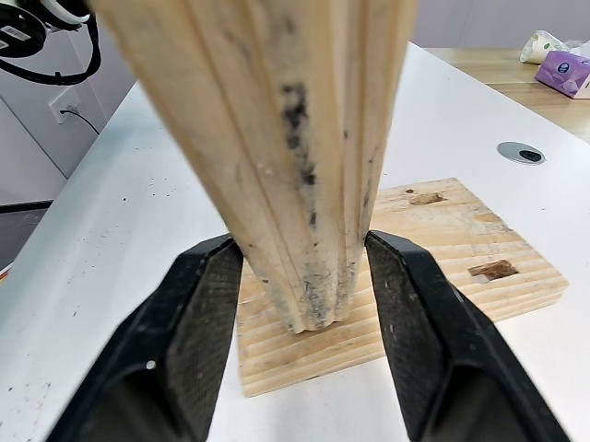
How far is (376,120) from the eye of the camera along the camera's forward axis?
62mm

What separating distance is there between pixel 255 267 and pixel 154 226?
0.226 metres

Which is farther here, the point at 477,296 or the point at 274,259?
the point at 477,296

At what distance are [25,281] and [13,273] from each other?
1.7 centimetres

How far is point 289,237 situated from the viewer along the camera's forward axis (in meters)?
0.080

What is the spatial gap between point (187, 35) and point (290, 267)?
2.68 inches

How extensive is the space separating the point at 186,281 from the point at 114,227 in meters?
0.262

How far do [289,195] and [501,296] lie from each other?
19.7cm

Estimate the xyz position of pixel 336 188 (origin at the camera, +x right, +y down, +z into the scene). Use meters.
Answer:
(0.009, -0.011, 0.070)

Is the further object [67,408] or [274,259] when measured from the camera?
[274,259]

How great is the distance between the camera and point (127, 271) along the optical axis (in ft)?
0.784

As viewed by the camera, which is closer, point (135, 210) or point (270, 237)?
point (270, 237)

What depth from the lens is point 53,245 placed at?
0.257 meters

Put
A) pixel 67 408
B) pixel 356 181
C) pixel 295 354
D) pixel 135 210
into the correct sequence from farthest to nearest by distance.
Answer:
pixel 135 210, pixel 295 354, pixel 356 181, pixel 67 408

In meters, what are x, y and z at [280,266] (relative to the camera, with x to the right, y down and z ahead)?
(-0.007, 0.012, 0.094)

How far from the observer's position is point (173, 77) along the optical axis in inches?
1.92

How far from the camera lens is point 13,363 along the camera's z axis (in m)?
0.182

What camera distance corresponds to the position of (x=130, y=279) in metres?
0.233

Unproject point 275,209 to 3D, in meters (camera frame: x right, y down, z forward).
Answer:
(-0.006, -0.006, 0.071)

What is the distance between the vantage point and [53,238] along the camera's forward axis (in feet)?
0.863

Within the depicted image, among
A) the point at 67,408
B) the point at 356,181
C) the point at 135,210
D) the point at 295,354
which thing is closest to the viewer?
the point at 67,408

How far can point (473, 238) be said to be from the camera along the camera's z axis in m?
0.230

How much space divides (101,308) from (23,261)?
99mm
